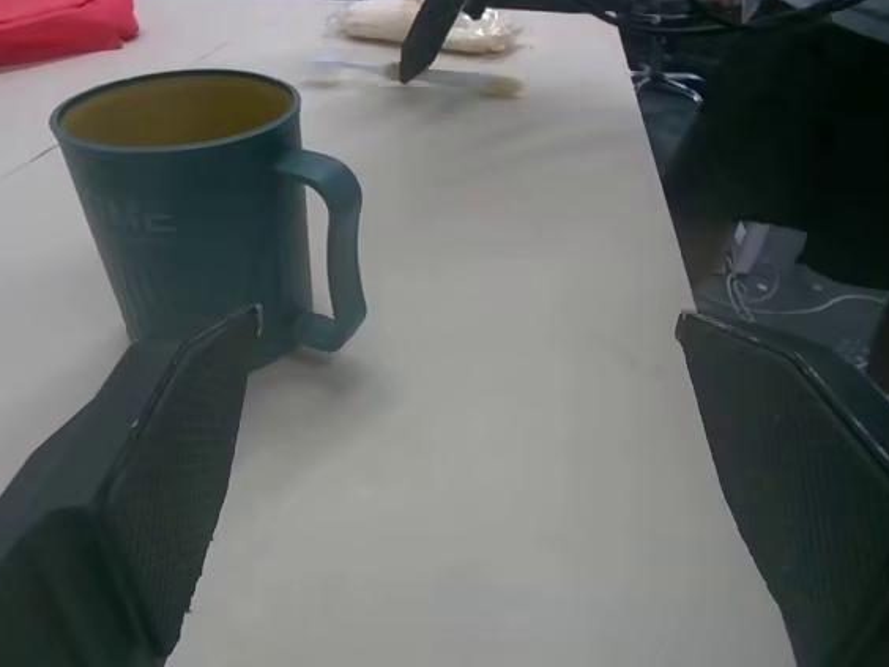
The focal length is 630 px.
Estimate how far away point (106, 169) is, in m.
0.182
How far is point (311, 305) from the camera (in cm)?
24.8
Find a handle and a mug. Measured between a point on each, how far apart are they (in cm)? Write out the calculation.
Handle: pixel (325, 174), depth ~ 19.7 cm
Mug: pixel (193, 169), depth ~ 18.3 cm
Offset in the image plane ~ 3.7 cm
Depth offset = 19.7 - 18.3 = 1.4 cm
Total distance = sqrt(offset in the image plane**2 + depth offset**2) = sqrt(3.7**2 + 1.4**2) = 4.0 cm
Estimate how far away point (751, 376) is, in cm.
8.1
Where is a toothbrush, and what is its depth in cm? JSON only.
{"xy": [486, 84], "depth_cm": 52.9}
